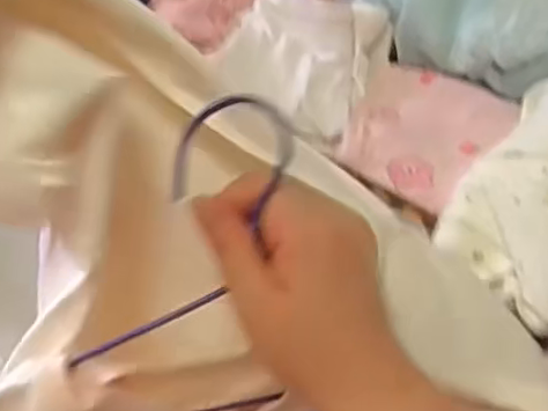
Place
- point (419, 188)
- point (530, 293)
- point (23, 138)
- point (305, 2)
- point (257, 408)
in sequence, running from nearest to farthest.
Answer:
point (23, 138)
point (257, 408)
point (530, 293)
point (419, 188)
point (305, 2)

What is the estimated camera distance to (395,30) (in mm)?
723

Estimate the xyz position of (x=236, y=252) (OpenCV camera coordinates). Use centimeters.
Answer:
(-1.6, 2.0, 30.9)

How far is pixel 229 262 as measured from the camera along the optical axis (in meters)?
0.311

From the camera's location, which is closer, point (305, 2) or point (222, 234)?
point (222, 234)

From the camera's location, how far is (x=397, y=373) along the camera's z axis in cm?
29.9

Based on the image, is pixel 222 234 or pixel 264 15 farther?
pixel 264 15

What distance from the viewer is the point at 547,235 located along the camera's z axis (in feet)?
1.800

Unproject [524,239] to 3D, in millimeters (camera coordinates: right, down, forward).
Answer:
(182, 26, 556)

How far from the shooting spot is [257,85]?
2.210 ft

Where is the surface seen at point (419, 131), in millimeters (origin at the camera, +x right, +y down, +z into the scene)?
(130, -65, 687)

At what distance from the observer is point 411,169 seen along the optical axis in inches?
25.50

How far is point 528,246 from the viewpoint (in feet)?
1.815

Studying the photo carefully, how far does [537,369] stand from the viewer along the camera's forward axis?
37.1 centimetres

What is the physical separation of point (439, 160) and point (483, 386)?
1.086 ft

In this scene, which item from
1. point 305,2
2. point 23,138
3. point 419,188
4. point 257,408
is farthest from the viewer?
point 305,2

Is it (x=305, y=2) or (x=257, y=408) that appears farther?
(x=305, y=2)

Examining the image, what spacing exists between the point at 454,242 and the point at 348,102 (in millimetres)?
175

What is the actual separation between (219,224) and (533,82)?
48.1cm

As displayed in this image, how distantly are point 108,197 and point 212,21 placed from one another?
47.4 cm

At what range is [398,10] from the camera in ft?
2.339

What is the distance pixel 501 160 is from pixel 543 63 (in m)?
0.135

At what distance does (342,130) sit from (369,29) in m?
0.113
